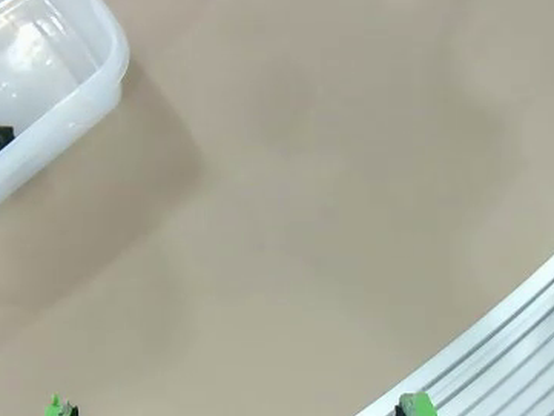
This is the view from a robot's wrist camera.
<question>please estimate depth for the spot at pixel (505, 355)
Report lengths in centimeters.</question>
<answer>The estimated depth of the spot at pixel (505, 355) from the camera is 65.1 cm.</answer>
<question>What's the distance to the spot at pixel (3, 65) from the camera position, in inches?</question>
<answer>The estimated depth of the spot at pixel (3, 65) from the camera is 19.2 in.</answer>
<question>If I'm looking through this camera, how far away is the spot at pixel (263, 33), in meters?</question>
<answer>The spot at pixel (263, 33) appears at a camera distance of 0.527 m.</answer>
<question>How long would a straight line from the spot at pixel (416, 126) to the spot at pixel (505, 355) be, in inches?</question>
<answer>The estimated distance from the spot at pixel (505, 355) to the spot at pixel (416, 126) is 12.9 in.</answer>
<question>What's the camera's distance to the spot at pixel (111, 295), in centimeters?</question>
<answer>The z-distance from the camera to the spot at pixel (111, 295) is 47.6 cm.</answer>
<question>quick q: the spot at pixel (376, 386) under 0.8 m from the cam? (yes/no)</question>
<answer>Yes.</answer>
